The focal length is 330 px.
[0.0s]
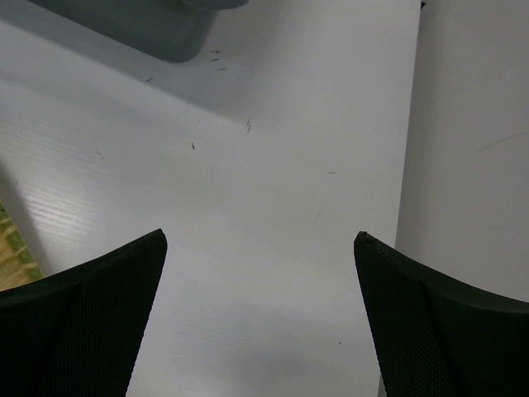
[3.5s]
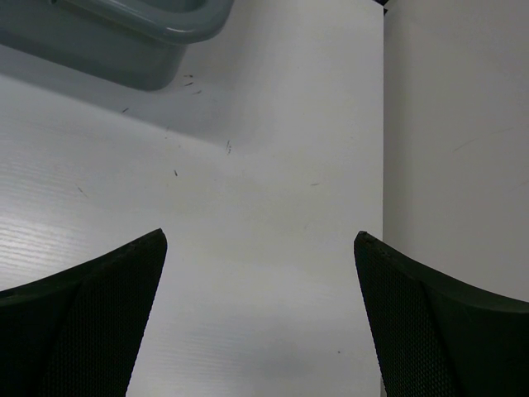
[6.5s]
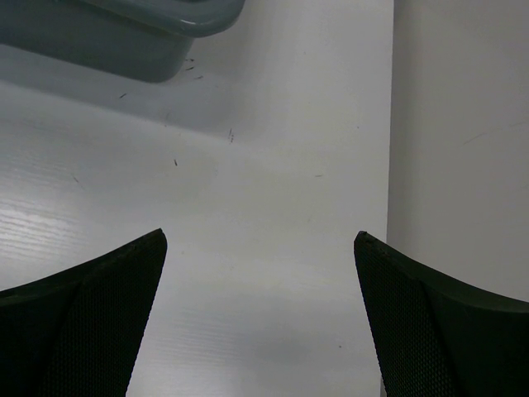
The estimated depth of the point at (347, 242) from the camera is 39.9cm.
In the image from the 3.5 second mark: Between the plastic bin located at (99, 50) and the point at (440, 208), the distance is 41.2cm.
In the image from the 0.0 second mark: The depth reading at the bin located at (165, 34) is 30.6cm.
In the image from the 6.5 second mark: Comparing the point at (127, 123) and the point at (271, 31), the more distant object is the point at (271, 31).
